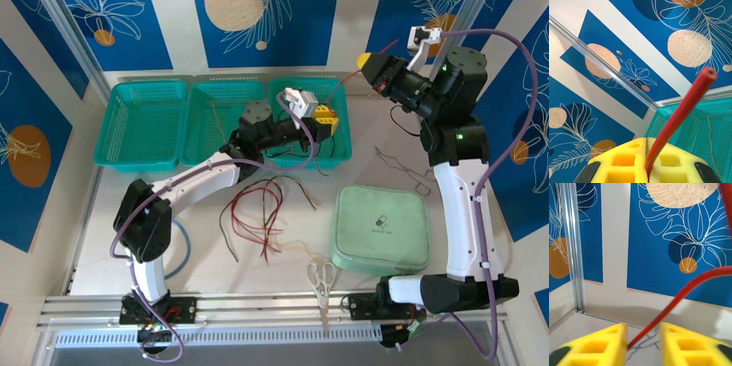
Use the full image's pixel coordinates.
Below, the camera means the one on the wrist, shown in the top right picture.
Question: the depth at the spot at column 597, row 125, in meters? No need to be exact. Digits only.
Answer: 0.85

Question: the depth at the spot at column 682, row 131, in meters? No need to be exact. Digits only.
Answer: 0.69

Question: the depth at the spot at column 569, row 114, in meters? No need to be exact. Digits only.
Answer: 0.79

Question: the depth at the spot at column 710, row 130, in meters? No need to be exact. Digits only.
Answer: 0.68

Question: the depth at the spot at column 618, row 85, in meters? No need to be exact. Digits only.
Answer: 0.96

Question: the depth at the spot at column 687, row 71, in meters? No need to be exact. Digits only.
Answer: 0.65

